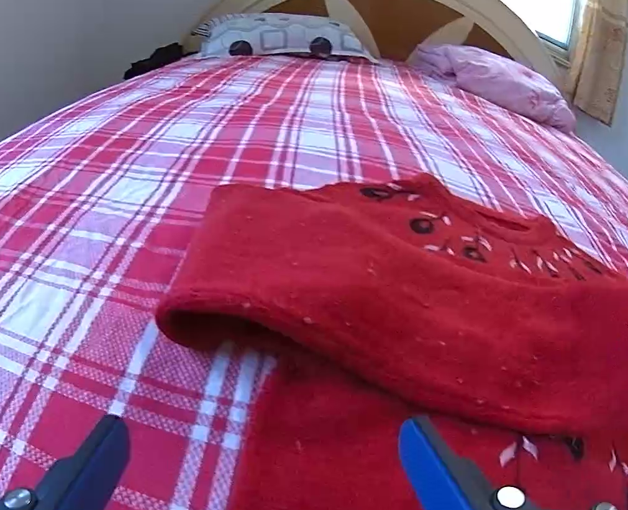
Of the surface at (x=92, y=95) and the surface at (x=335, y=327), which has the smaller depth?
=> The surface at (x=335, y=327)
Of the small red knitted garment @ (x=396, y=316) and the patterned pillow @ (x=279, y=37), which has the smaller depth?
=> The small red knitted garment
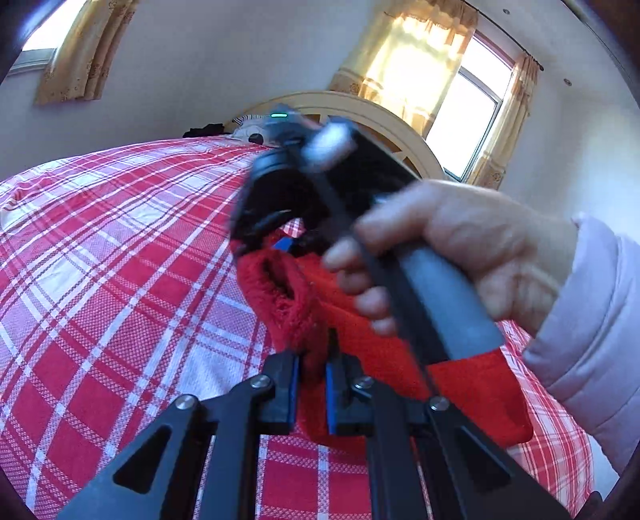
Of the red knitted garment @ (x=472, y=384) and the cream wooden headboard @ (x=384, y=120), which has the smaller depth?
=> The red knitted garment
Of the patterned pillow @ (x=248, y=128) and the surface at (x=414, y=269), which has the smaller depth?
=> The surface at (x=414, y=269)
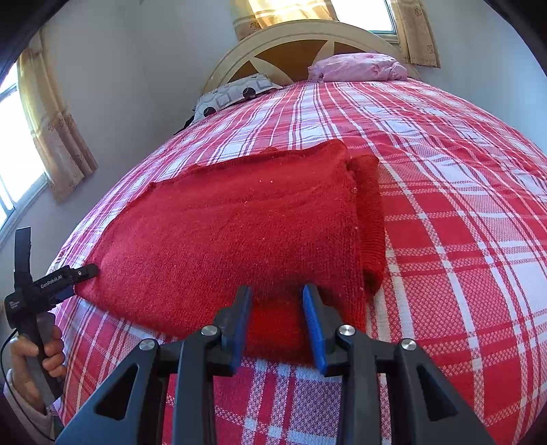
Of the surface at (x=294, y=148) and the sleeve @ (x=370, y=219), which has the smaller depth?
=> The sleeve @ (x=370, y=219)
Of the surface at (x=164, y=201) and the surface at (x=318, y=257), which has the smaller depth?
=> The surface at (x=318, y=257)
